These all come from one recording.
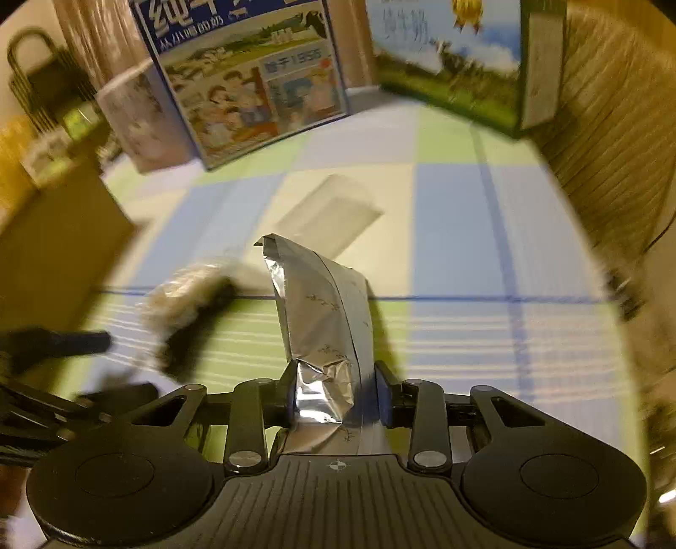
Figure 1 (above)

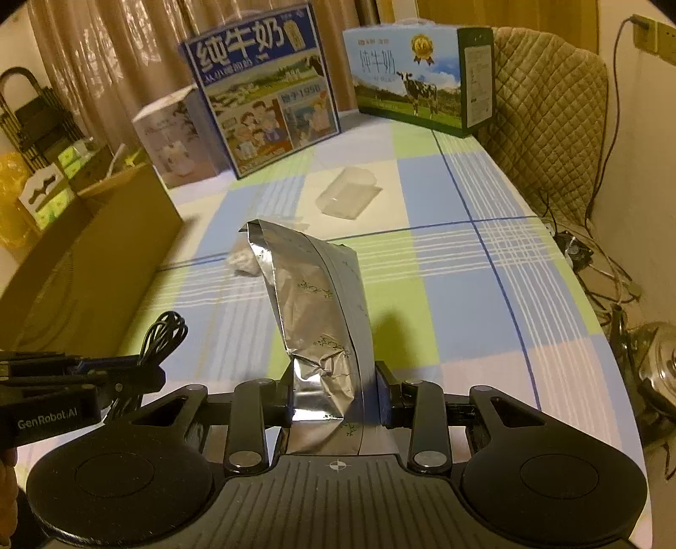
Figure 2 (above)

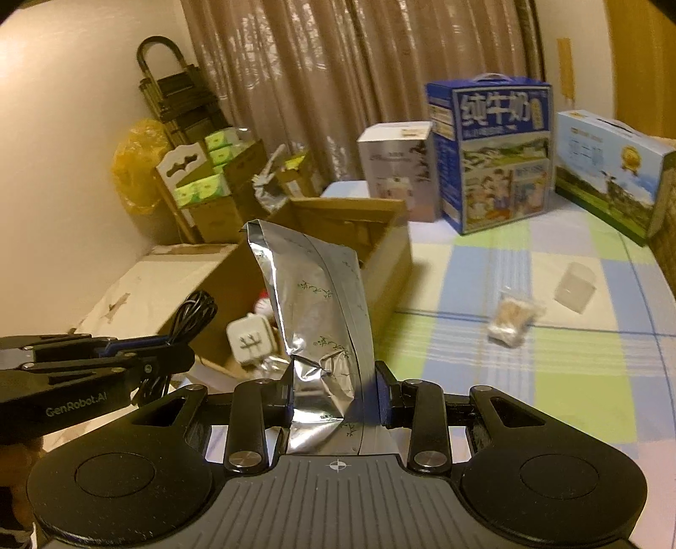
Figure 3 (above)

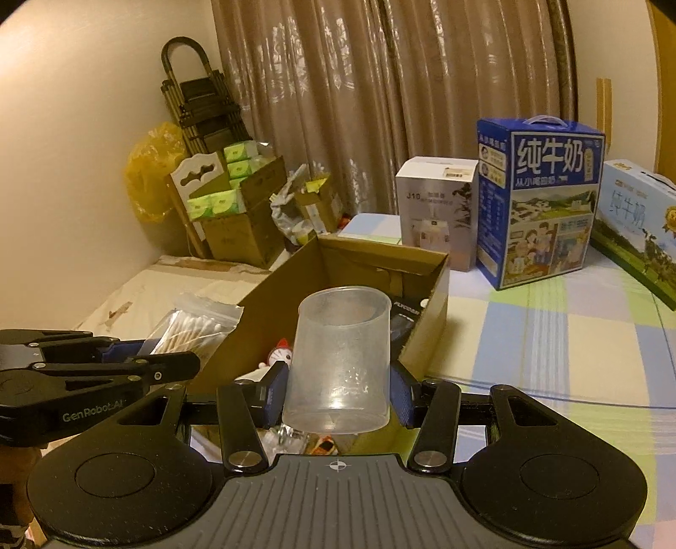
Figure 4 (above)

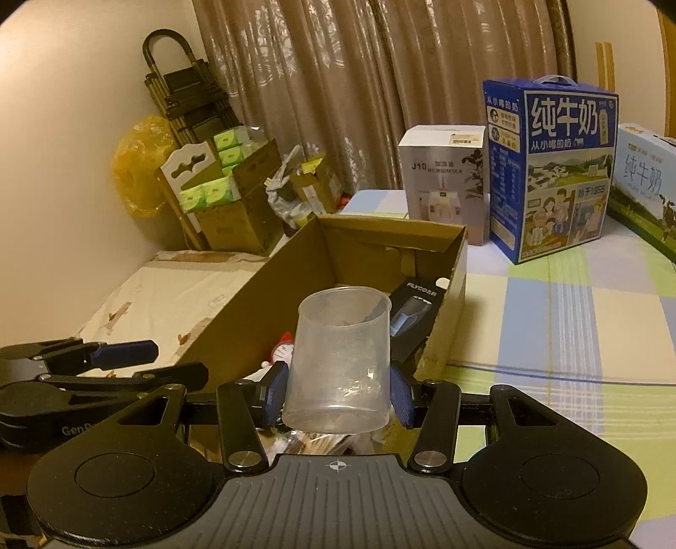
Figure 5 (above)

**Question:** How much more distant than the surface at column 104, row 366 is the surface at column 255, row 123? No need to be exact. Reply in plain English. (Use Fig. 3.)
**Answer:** By about 158 cm.

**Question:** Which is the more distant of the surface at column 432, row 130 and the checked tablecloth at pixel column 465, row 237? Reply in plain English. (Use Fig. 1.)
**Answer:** That would be the surface at column 432, row 130.

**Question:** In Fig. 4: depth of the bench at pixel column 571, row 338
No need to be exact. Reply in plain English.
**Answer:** The depth is 39 cm.

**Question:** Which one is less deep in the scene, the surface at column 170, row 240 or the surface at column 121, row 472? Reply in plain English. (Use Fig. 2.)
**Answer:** The closer one is the surface at column 121, row 472.

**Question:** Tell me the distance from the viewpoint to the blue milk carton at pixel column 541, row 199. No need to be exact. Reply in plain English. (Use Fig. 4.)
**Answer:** Its depth is about 40 cm.

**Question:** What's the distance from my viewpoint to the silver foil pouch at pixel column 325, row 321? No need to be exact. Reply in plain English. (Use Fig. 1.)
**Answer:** Roughly 12 cm.

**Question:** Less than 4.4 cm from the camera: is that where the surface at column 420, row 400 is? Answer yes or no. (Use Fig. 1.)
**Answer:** No

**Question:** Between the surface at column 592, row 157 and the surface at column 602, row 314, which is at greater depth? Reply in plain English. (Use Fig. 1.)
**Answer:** The surface at column 592, row 157 is the more distant one.

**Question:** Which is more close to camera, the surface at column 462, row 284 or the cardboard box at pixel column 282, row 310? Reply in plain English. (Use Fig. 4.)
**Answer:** I'd say the cardboard box at pixel column 282, row 310.

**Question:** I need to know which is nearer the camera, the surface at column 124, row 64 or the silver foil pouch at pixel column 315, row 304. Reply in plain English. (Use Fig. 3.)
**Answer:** The silver foil pouch at pixel column 315, row 304 sits closer.

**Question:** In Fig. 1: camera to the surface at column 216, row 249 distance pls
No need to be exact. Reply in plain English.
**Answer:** The surface at column 216, row 249 sits about 29 cm away.

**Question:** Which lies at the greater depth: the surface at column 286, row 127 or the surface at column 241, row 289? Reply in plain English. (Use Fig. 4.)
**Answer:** The surface at column 286, row 127 is further.

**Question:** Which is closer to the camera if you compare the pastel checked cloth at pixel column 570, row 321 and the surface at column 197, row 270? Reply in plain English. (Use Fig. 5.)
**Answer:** It looks like the pastel checked cloth at pixel column 570, row 321 is nearer.

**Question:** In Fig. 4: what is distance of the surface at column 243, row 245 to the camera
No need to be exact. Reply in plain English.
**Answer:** About 124 cm from the camera.

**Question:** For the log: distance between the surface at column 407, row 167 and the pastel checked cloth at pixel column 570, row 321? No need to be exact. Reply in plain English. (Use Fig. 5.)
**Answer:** Close to 34 cm.

